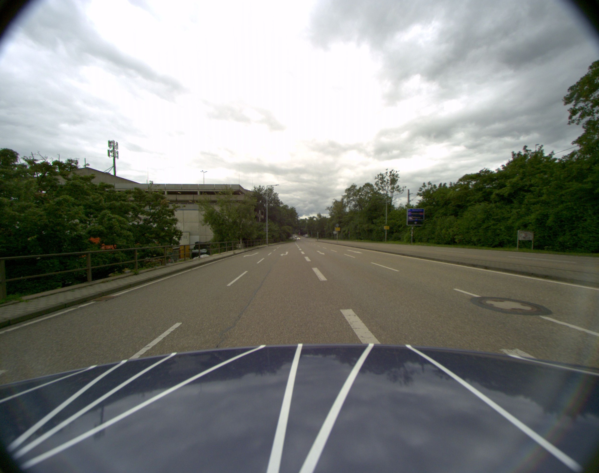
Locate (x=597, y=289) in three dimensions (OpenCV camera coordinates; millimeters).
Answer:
(7601, 1285, 5396)

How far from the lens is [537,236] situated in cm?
1567

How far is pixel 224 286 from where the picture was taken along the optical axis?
7.44m

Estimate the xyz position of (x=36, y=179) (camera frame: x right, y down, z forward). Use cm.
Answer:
(-1131, -253, 901)

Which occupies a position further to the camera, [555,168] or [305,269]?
[555,168]

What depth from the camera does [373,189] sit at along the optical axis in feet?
143

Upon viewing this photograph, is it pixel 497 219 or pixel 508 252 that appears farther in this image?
pixel 497 219

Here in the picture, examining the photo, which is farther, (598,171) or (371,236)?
(371,236)

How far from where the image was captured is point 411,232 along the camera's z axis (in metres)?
31.7

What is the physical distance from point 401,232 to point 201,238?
39714 mm

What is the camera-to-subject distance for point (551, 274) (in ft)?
23.1

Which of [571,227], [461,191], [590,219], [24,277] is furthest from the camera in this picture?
[461,191]

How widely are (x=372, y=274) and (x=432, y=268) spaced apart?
10.5 ft

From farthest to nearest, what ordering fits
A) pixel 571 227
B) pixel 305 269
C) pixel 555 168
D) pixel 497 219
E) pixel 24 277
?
pixel 497 219 → pixel 555 168 → pixel 571 227 → pixel 305 269 → pixel 24 277

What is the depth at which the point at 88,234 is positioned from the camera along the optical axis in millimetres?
7607

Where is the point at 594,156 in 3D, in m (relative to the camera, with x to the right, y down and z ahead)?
(19.59, -5.51, 14.04)

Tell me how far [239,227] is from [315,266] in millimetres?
21697

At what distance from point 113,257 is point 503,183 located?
30.6m

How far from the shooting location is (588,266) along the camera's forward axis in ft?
29.4

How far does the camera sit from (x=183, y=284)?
7.95 meters

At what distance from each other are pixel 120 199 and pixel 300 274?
10631mm

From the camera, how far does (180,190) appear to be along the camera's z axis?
51993mm

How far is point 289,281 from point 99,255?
276 inches
